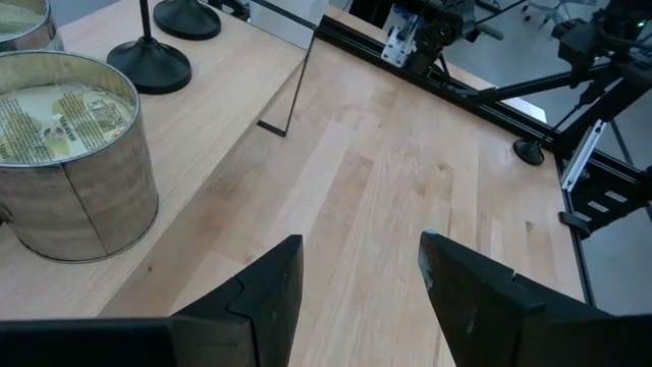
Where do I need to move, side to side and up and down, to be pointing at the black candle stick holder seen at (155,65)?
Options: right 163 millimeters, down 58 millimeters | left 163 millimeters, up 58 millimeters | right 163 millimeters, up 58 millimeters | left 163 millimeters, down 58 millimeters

left 163 millimeters, up 58 millimeters

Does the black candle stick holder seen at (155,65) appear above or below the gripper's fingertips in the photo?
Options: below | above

above

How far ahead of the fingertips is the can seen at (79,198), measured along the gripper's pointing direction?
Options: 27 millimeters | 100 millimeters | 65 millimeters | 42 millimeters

42 millimeters

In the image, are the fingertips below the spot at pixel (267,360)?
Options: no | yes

no

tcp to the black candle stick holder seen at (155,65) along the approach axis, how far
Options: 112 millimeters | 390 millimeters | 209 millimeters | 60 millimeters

209 millimeters

